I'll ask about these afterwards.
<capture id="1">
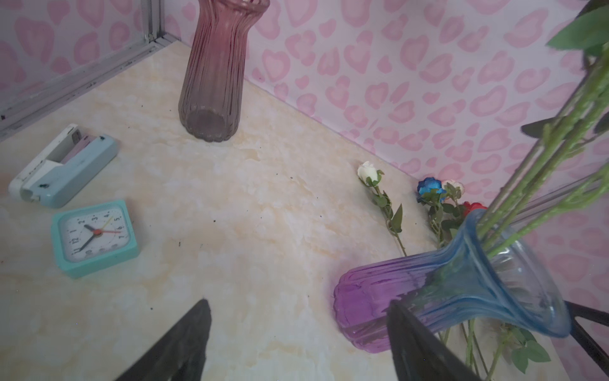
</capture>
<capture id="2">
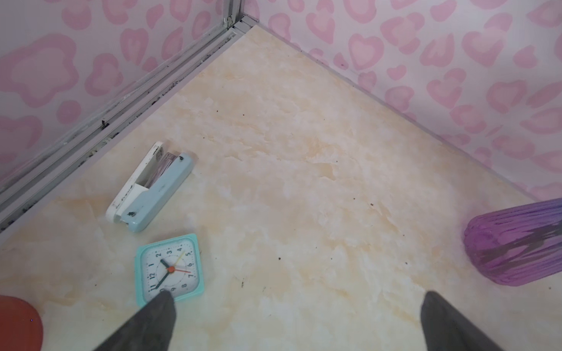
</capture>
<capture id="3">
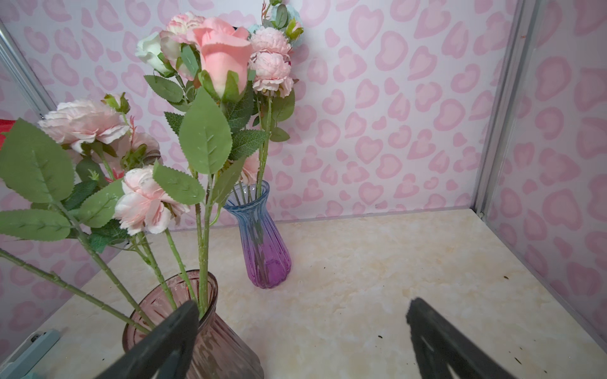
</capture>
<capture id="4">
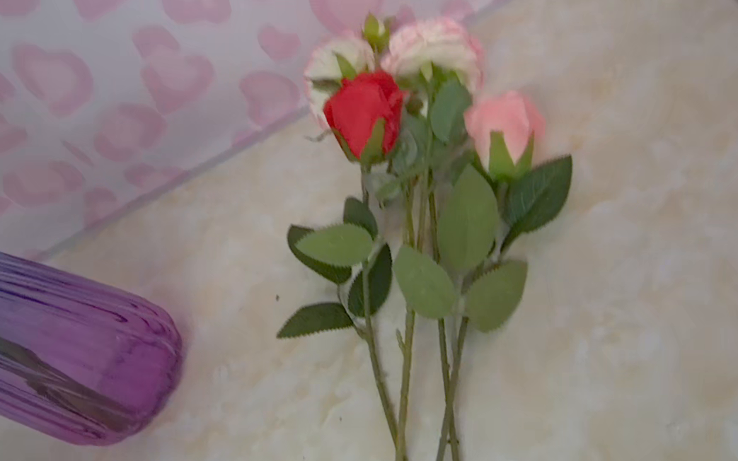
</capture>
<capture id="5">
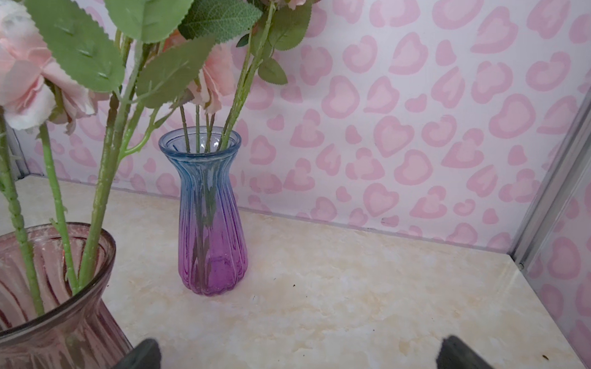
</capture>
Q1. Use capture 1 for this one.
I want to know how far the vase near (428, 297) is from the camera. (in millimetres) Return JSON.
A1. {"estimate_mm": 218}

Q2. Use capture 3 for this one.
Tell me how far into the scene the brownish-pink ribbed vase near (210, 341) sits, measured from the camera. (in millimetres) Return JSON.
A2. {"estimate_mm": 249}

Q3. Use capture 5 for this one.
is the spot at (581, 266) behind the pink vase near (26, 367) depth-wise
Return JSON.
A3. {"estimate": true}

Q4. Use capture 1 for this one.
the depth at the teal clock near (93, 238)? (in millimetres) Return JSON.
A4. {"estimate_mm": 220}

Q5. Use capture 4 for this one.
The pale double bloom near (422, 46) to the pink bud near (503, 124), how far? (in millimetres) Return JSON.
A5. {"estimate_mm": 79}

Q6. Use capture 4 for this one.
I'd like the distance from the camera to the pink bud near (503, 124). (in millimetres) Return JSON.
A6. {"estimate_mm": 314}

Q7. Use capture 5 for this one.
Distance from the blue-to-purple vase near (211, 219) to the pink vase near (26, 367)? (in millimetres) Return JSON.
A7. {"estimate_mm": 232}

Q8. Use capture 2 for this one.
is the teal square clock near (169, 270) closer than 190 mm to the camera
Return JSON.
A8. {"estimate": false}

